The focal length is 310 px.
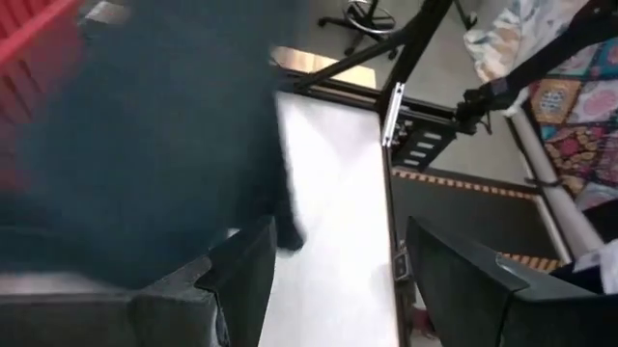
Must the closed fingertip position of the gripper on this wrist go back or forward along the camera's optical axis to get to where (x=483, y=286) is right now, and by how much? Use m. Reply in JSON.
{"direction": "back", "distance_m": 0.044}

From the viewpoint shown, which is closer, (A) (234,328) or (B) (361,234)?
(A) (234,328)

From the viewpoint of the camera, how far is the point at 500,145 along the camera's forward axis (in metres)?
2.303

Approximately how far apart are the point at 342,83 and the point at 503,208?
5.300 feet

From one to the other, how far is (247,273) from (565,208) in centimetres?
239.1

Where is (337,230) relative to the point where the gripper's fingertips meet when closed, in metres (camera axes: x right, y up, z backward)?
(0.040, -0.089, -0.510)

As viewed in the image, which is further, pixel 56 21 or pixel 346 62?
pixel 346 62

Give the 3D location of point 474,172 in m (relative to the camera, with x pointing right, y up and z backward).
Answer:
(1.078, 0.029, -2.061)

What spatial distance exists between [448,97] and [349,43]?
939 mm

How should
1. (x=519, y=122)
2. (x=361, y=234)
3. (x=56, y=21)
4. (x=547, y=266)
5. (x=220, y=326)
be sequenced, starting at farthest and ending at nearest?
1. (x=519, y=122)
2. (x=547, y=266)
3. (x=361, y=234)
4. (x=56, y=21)
5. (x=220, y=326)

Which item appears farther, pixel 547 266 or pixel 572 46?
pixel 547 266

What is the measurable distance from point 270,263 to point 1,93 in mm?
486

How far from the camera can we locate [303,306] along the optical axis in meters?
0.525

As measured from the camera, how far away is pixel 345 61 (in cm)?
74.2

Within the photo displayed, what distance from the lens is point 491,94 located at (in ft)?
2.456

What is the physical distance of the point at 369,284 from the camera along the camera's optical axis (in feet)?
1.899

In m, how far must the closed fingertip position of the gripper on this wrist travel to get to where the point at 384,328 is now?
0.510

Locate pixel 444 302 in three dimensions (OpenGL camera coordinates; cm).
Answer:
(3.5, -3.3, -8.1)

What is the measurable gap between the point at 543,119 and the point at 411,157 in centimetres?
190.6

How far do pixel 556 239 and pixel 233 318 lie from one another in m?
2.362

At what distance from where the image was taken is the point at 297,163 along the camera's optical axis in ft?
2.272

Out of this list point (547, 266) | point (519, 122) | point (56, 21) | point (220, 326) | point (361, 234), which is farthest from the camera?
point (519, 122)

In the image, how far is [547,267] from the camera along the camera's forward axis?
1.757 metres

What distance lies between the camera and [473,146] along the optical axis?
7.295ft

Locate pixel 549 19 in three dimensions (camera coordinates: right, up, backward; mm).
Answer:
(2015, 1329, -2616)

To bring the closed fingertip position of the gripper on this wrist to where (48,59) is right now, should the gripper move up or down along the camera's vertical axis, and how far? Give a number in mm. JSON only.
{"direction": "up", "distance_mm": 189}

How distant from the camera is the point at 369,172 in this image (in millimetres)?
722
